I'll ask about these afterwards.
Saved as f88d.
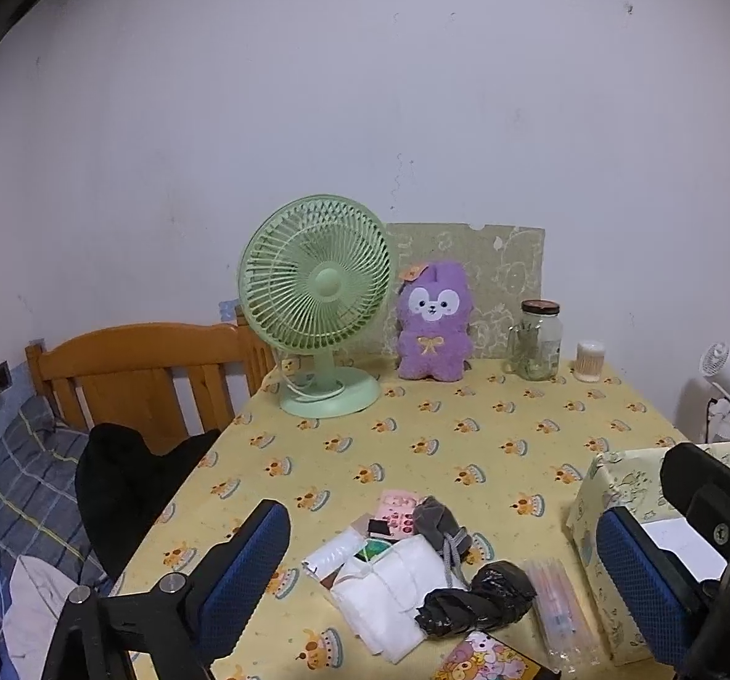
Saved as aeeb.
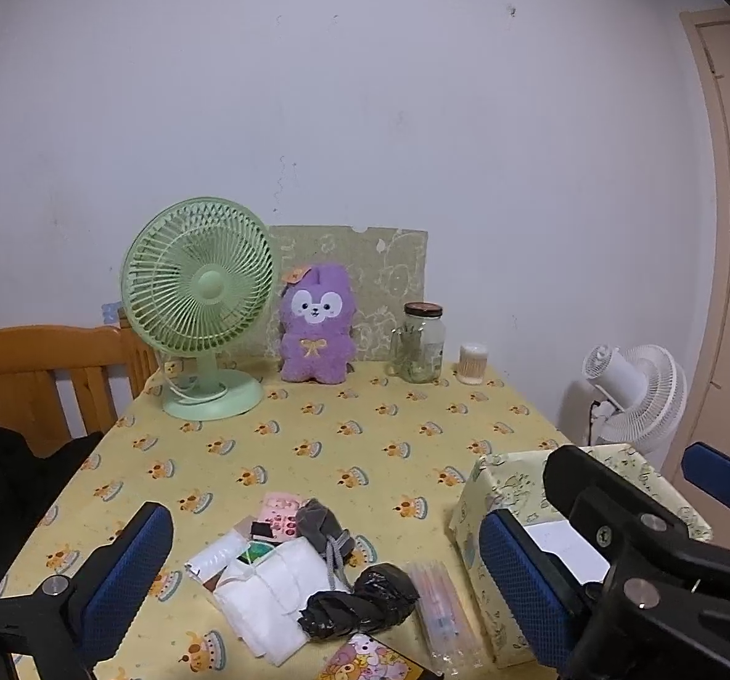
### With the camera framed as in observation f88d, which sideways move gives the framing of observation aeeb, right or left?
right

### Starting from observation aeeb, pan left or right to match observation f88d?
left

